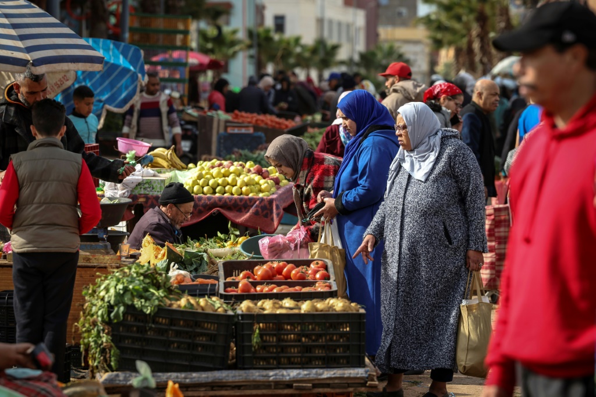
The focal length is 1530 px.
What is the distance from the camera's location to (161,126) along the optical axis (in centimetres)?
2324

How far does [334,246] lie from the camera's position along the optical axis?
1047cm

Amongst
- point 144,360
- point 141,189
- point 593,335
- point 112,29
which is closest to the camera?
point 593,335

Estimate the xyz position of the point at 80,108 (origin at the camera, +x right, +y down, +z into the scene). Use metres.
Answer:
(-2.36, -0.97, 16.56)

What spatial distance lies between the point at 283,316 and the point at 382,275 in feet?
6.88

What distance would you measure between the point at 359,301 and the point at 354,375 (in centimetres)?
282

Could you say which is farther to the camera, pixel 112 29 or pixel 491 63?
pixel 491 63

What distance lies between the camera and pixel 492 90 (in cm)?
1607

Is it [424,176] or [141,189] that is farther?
[141,189]

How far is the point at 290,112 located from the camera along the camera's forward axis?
39.5m

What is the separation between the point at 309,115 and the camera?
42.1 metres

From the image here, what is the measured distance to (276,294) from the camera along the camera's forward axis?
8840mm

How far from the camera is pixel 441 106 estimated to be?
1426 centimetres

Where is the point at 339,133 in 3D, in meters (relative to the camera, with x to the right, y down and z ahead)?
(0.44, -0.71, 16.58)

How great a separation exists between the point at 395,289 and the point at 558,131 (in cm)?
495

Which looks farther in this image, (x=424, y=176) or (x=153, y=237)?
(x=153, y=237)

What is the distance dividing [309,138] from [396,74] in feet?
26.9

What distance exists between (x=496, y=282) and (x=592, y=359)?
1130 cm

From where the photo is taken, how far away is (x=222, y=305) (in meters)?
8.05

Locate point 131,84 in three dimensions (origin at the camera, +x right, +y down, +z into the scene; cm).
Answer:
(-233, -160, 2142)

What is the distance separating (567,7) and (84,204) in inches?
188

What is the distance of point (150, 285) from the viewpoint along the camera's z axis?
26.9ft

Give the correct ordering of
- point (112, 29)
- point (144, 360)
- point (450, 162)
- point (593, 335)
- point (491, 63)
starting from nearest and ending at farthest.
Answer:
point (593, 335)
point (144, 360)
point (450, 162)
point (112, 29)
point (491, 63)
